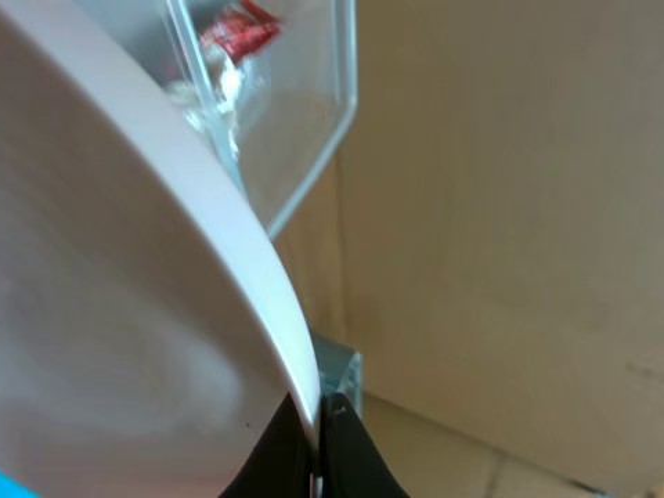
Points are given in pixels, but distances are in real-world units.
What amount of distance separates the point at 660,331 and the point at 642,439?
357mm

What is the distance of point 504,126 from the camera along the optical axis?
1.826 ft

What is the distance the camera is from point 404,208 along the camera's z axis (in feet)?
2.393

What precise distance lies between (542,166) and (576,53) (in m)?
0.145

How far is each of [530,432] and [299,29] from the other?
3.530 feet

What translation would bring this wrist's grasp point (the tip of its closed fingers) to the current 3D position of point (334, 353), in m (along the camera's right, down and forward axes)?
(0.007, 0.153, 0.712)

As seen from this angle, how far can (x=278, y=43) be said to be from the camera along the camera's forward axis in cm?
38.7

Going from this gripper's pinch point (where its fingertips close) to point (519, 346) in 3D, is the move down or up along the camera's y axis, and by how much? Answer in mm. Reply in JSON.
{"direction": "down", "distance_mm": 151}

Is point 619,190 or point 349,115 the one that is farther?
point 619,190

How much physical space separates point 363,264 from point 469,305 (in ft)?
0.696

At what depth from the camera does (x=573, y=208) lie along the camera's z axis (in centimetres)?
59.5

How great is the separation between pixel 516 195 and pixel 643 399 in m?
0.490

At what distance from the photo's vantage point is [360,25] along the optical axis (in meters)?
0.543

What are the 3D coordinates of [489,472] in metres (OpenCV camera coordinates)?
(0.426, 0.607, 1.225)

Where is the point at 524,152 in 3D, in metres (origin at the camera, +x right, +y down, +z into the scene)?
(0.241, -0.120, 0.568)

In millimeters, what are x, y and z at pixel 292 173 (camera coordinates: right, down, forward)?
(-33, -63, 375)

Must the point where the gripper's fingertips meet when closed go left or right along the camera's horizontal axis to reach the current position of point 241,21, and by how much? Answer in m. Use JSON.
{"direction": "left", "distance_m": 0.064}

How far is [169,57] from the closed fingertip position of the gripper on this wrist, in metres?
0.286

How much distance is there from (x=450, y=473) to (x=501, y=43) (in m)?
1.141

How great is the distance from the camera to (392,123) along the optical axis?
62.4 centimetres

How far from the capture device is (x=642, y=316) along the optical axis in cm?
67.2

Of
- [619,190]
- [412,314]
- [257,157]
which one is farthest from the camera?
[412,314]

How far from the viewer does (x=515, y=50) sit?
49.0 centimetres

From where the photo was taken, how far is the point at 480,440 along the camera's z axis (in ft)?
4.130

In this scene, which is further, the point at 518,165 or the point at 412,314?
the point at 412,314

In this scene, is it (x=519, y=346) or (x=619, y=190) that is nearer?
(x=619, y=190)

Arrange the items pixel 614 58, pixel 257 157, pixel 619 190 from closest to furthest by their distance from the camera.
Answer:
pixel 257 157
pixel 614 58
pixel 619 190
